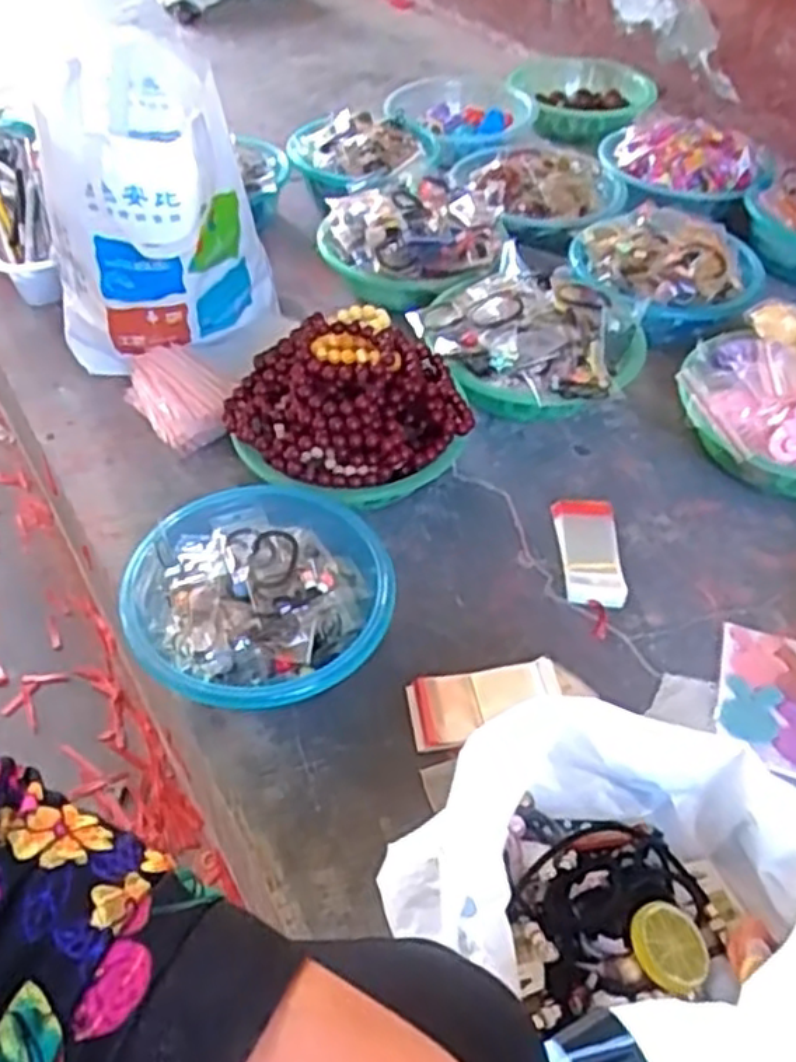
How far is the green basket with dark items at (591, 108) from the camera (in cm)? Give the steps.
Edge pixels: (507, 80), (658, 92)
Actual size ≈ 25.5 cm
Size in pixels = √((658 − 507)² + (92 − 80)²) = 151 px
Focal length ≈ 880 px
Depth = focal length × actual size ÷ size in pixels = 880 × 25.5 ÷ 151 = 148.6 cm
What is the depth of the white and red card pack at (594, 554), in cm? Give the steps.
Edge pixels: (584, 499), (604, 608)
Actual size ≈ 10.6 cm
Size in pixels = √((604 − 584)² + (608 − 499)²) = 111 px
Depth = focal length × actual size ÷ size in pixels = 880 × 10.6 ÷ 111 = 84.0 cm
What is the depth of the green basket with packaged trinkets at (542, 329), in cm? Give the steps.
Edge pixels: (478, 407), (624, 300)
Actual size ≈ 20.3 cm
Size in pixels = √((624 − 478)² + (407 − 300)²) = 181 px
Depth = focal length × actual size ÷ size in pixels = 880 × 20.3 ÷ 181 = 98.7 cm
